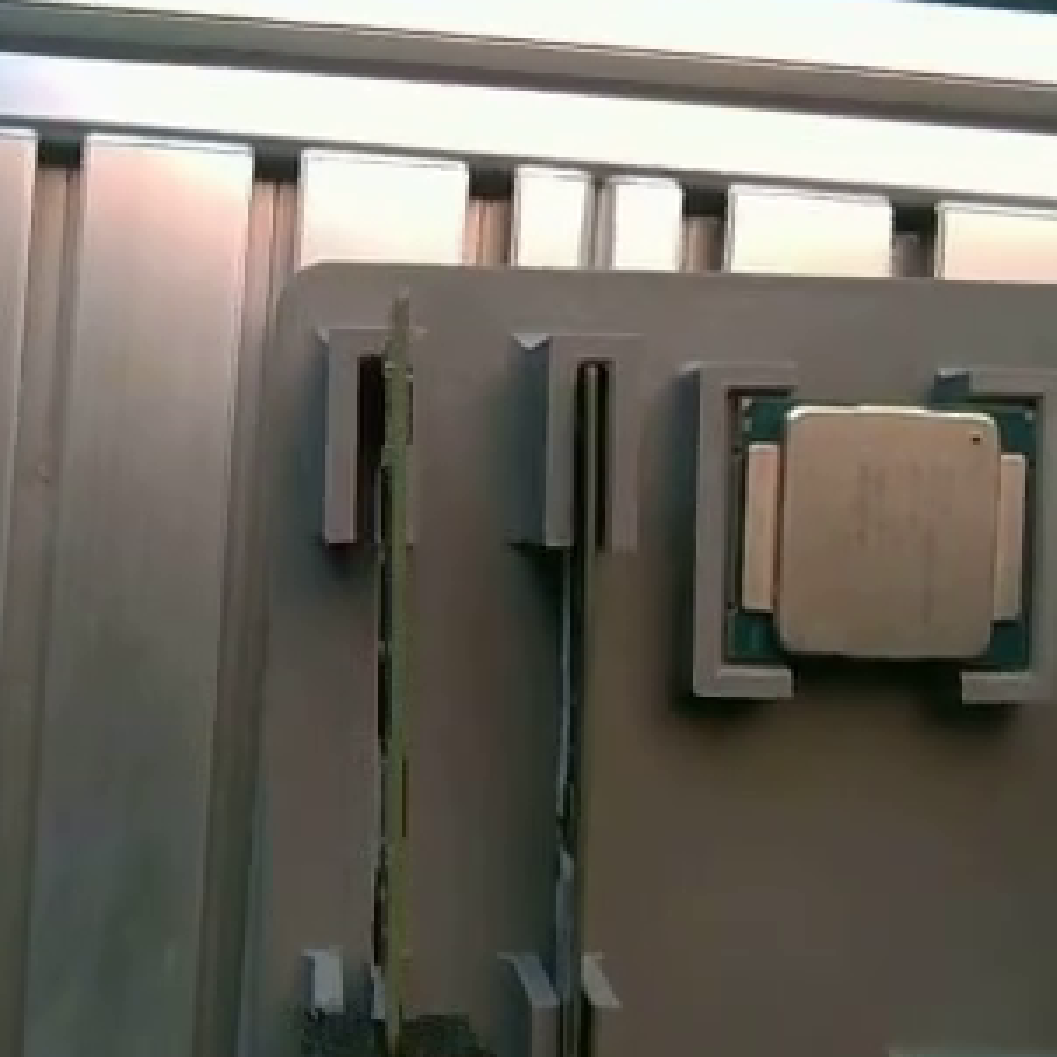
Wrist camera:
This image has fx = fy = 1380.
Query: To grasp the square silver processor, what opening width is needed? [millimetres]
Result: 38 mm
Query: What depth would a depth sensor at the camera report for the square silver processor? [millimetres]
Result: 235 mm
